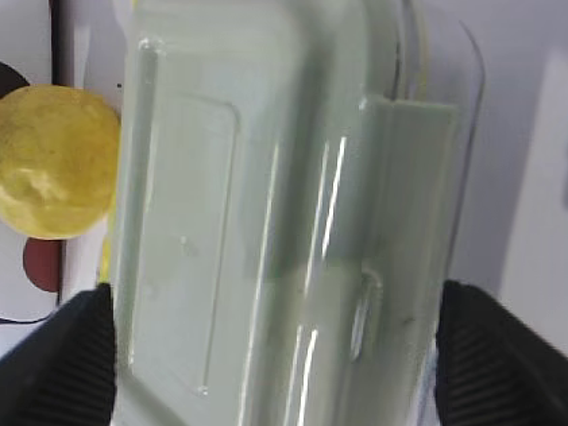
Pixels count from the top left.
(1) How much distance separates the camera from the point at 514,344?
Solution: The camera is 94mm from the point at 514,344.
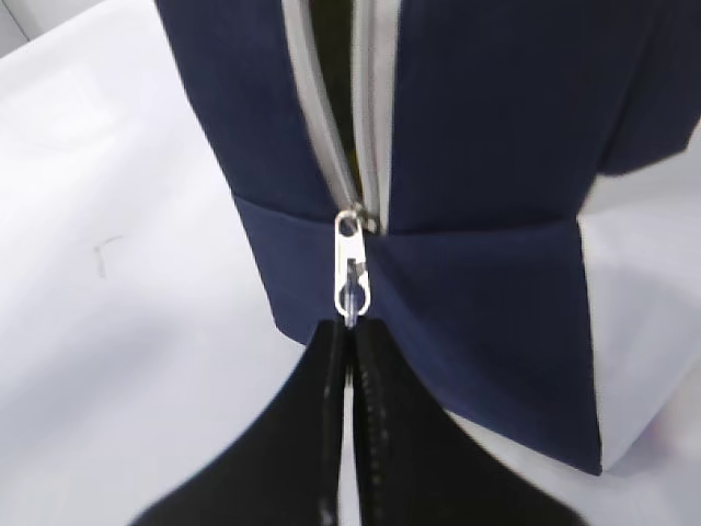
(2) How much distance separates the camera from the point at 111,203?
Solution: The camera is 363mm from the point at 111,203.
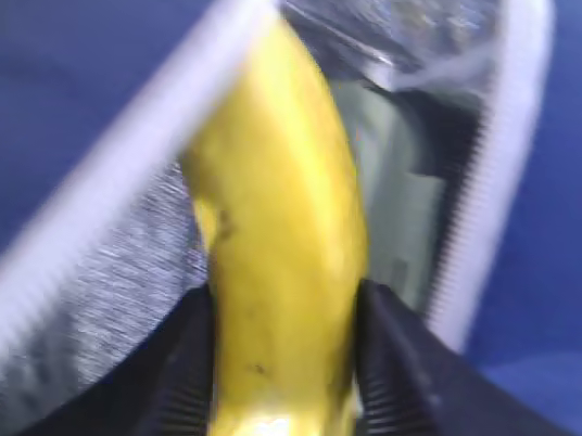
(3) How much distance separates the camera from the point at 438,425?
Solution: The camera is 69mm from the point at 438,425.
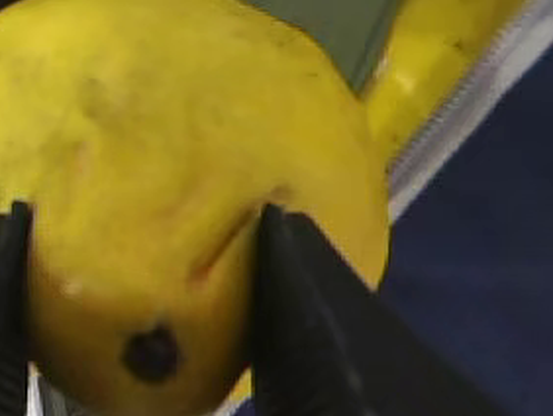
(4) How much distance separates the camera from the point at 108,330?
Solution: The camera is 102mm from the point at 108,330.
